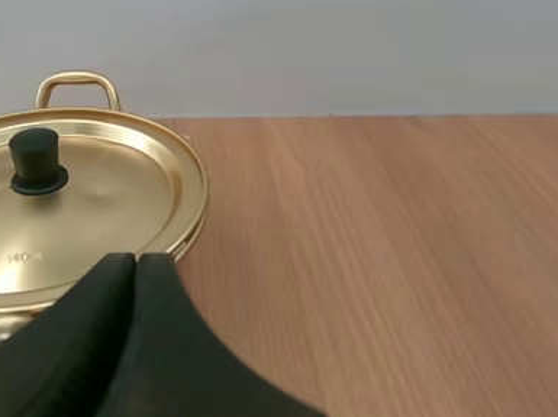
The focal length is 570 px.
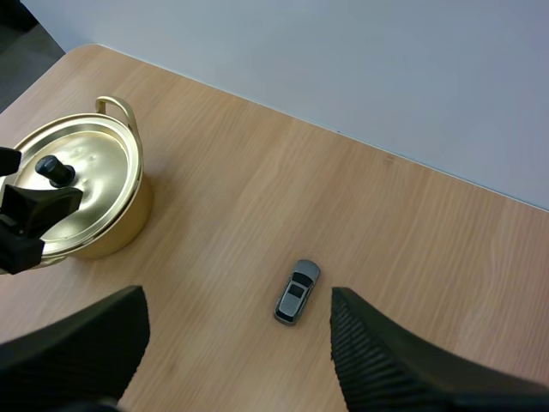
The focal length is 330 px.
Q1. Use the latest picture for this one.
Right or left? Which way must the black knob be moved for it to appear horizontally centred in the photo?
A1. right

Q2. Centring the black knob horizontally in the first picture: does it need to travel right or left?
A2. right

